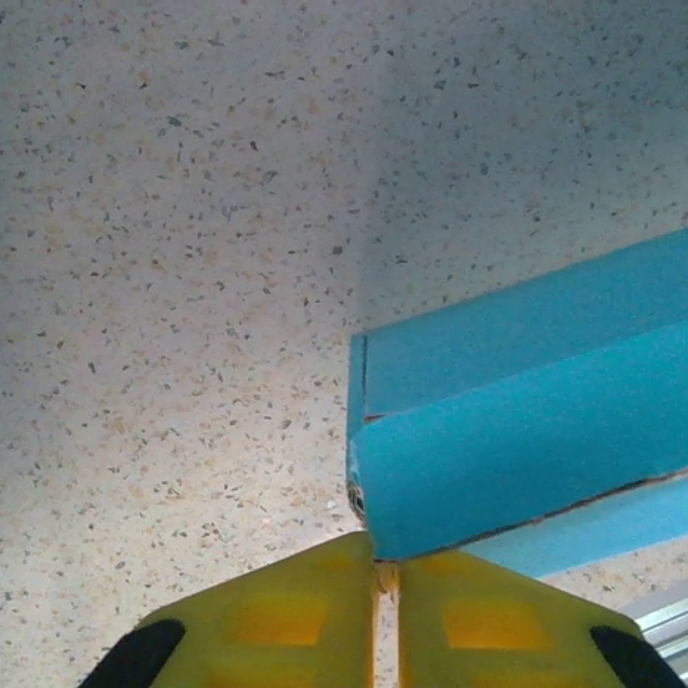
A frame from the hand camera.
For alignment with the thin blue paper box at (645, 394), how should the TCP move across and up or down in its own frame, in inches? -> Right 1.6 in and up 1.0 in.
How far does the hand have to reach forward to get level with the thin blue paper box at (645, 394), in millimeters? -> 12 mm.
